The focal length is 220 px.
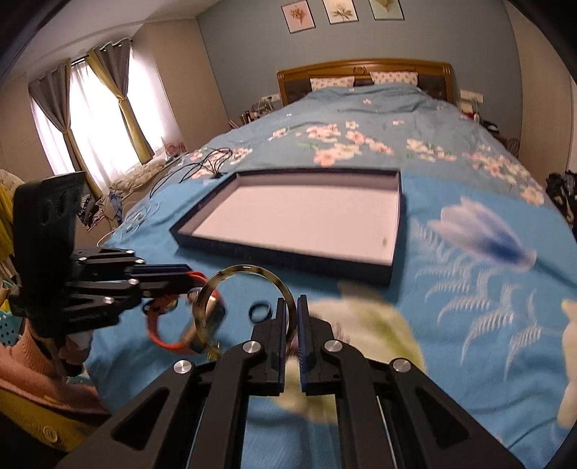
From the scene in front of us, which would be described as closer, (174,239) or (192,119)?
(174,239)

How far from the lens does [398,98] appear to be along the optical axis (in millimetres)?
1240

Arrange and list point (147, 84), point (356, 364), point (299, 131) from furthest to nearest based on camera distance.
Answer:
1. point (147, 84)
2. point (299, 131)
3. point (356, 364)

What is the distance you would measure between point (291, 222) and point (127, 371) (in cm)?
27.6

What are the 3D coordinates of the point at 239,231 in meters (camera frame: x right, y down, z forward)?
(-0.070, -0.025, 0.303)

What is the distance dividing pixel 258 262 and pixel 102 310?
0.557ft

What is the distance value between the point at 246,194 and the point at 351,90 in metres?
1.806

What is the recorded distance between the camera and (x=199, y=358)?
173 mm

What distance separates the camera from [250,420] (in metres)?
0.127

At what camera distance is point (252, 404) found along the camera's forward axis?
13.6 cm

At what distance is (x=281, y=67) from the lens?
1846 mm

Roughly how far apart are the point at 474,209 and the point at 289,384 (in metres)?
0.311

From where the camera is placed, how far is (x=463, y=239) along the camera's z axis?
0.196 m

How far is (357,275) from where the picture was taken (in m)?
0.194

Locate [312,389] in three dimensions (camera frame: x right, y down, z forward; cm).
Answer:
(0.8, 4.9, 6.6)

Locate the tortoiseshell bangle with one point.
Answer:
[213, 289]

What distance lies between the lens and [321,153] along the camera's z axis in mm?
581

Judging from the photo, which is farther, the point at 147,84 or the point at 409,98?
the point at 147,84
